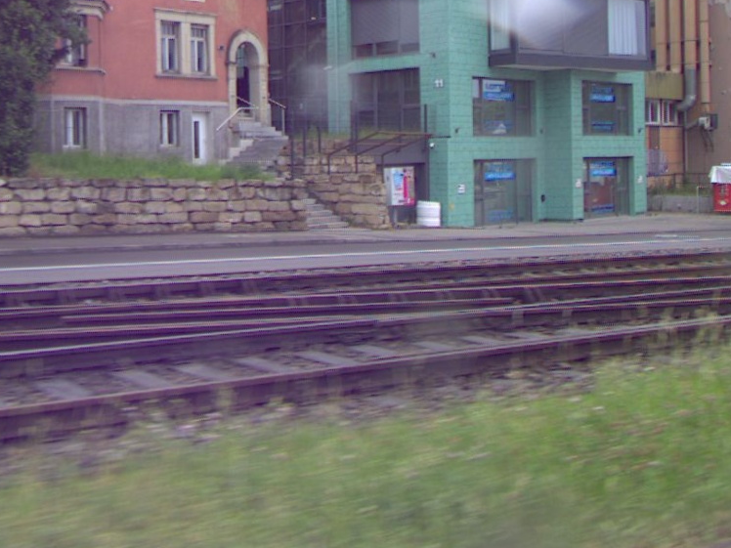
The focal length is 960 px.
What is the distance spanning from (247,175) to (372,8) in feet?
48.6

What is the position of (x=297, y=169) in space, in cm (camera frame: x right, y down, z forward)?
(-200, -298, 2896)

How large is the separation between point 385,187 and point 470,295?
17537 millimetres

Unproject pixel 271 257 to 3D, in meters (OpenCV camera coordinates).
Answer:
(-1.61, -0.26, 16.57)

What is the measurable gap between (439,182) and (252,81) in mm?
7475

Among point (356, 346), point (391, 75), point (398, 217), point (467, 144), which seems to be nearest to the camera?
point (356, 346)

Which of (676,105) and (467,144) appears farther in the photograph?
(676,105)

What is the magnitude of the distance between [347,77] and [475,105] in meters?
4.90

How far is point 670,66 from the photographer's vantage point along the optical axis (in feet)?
173

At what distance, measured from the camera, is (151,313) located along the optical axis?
8582mm

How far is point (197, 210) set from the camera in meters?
23.3

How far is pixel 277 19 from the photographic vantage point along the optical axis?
46.1 m

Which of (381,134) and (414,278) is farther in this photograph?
(381,134)

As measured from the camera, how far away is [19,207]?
66.2 ft

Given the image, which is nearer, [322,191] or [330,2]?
[322,191]

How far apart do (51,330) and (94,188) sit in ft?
48.4

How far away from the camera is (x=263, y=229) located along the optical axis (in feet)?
76.7

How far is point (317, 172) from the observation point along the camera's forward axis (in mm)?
28438

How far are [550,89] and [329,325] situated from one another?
33062 millimetres

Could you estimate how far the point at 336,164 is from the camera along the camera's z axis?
3046 centimetres

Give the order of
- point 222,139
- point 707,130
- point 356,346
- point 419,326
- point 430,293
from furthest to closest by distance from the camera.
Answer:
point 707,130
point 222,139
point 430,293
point 419,326
point 356,346

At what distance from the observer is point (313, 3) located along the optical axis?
44.5 metres

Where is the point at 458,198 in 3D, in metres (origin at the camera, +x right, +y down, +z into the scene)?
(3.25, -2.63, 36.17)
